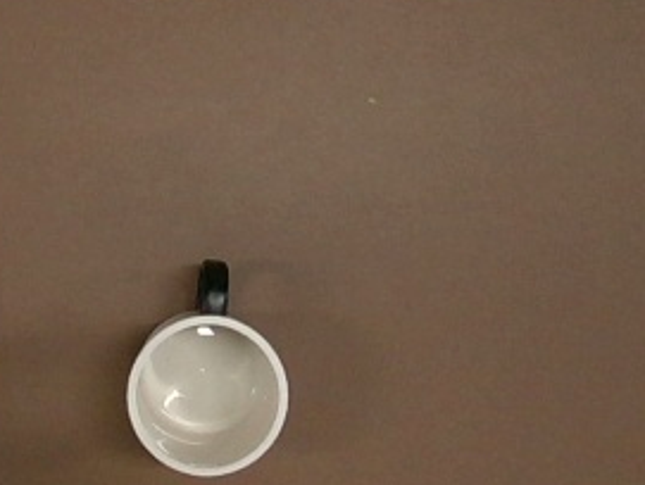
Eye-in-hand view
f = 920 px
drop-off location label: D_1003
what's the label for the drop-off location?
D_1003

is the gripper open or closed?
can't tell, no gripper is visible

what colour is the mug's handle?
the handle is black.

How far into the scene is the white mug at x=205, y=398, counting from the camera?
Approx. 62.0 cm.

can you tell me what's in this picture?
a mug with a white inside and a black handle sits on a plain brown surface, seen from above.

